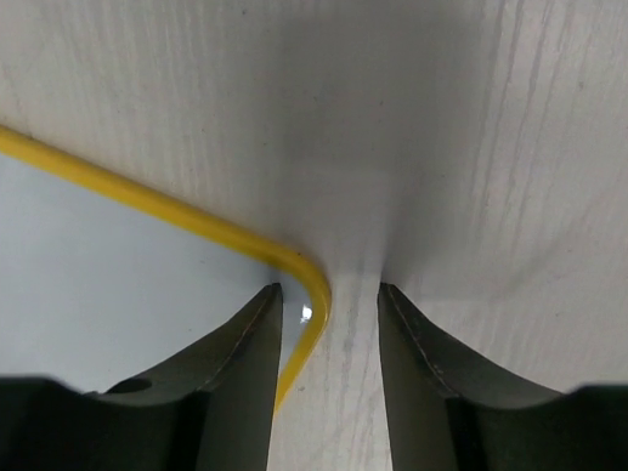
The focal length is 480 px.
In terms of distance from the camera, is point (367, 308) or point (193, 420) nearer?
point (193, 420)

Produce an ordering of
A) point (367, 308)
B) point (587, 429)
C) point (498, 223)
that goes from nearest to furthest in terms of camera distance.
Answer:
point (587, 429) → point (498, 223) → point (367, 308)

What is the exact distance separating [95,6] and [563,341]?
16.5 cm

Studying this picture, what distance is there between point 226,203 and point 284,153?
2.5 cm

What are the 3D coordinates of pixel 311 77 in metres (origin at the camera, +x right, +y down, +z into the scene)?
(-0.001, -0.040, 0.119)

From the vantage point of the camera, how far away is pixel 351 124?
124mm

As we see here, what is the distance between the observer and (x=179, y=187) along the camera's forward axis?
14.2 cm

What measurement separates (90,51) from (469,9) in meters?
0.10

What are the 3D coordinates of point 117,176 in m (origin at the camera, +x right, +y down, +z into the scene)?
(-0.059, -0.018, 0.144)

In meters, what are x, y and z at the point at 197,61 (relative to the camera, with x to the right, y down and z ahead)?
(-0.030, -0.044, 0.122)

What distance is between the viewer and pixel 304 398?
0.18m

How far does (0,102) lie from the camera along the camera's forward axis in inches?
5.42

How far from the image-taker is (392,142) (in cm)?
12.5

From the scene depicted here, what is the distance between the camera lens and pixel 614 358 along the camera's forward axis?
14.9 centimetres

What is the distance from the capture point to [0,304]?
180 millimetres

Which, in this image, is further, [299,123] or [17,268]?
[17,268]

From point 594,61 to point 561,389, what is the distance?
4.30 inches

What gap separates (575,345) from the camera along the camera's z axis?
0.487 feet

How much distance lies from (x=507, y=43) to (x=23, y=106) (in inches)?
5.14

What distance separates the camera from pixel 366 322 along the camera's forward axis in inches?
6.20

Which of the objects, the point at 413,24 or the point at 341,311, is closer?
the point at 413,24

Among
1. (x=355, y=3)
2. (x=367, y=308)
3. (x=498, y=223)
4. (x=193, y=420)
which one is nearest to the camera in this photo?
(x=193, y=420)

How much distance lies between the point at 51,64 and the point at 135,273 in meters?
0.07
